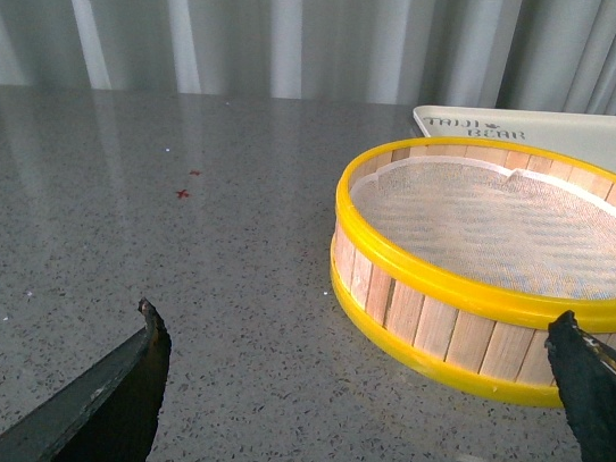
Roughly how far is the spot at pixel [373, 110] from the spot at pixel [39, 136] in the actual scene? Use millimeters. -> roughly 455 mm
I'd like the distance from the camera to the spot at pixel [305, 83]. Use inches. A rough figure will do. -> roughly 28 in
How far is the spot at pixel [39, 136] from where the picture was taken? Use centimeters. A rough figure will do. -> roughly 54 cm
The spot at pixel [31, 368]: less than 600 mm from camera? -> yes
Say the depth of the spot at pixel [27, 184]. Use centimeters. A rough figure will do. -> roughly 43 cm
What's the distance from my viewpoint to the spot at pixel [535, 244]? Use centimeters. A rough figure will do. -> roughly 31 cm
